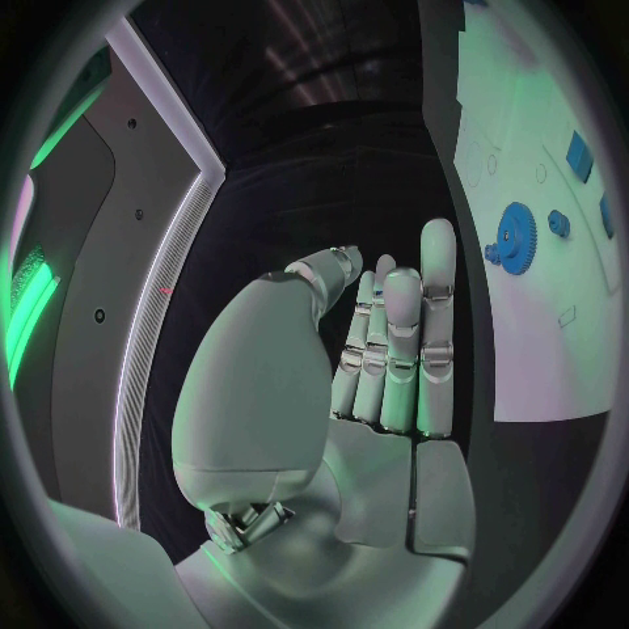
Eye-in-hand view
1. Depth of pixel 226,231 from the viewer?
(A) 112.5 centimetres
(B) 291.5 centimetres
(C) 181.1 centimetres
(A)
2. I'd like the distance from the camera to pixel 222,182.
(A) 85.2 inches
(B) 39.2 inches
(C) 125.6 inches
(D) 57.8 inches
(D)
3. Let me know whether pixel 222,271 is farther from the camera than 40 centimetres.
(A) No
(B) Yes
(B)
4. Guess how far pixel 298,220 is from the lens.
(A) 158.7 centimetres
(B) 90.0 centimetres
(B)
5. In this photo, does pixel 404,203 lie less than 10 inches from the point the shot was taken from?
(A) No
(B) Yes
(A)
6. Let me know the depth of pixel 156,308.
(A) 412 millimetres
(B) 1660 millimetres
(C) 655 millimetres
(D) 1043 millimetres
(D)
